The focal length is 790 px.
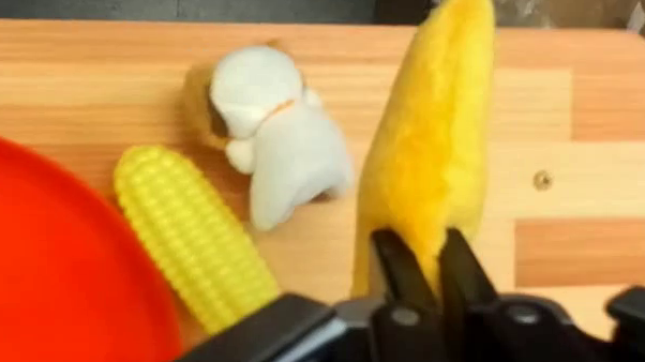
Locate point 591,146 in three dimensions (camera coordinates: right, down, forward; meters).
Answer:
(0.110, -0.014, 0.327)

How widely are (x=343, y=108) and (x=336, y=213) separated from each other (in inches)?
1.64

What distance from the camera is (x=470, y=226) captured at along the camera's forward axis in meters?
0.171

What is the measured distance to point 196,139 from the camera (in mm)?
297

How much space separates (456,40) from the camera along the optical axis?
17.7cm

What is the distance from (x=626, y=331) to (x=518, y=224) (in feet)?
0.647

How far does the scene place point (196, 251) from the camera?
26.8cm

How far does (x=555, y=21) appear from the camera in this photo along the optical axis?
2.974ft

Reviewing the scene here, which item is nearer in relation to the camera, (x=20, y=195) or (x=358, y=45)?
(x=20, y=195)

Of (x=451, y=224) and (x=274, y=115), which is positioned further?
(x=274, y=115)

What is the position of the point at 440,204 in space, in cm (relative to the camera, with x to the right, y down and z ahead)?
(2.5, 0.5, 16.5)

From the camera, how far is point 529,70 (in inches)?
12.70

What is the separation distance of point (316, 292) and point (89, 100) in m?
0.113

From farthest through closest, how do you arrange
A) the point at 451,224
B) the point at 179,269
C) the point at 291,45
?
the point at 291,45 > the point at 179,269 > the point at 451,224

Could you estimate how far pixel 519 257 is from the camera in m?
0.320

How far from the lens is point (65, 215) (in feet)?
0.927

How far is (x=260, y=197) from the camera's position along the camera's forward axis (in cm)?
27.6

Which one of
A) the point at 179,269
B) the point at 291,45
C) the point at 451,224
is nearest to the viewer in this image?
the point at 451,224

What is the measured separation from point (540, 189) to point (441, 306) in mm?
193

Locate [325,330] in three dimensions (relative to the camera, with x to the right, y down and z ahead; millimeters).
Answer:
(0, 23, 120)

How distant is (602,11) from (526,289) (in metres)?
0.692

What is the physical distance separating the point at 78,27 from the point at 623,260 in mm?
236

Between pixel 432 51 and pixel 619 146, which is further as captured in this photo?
pixel 619 146
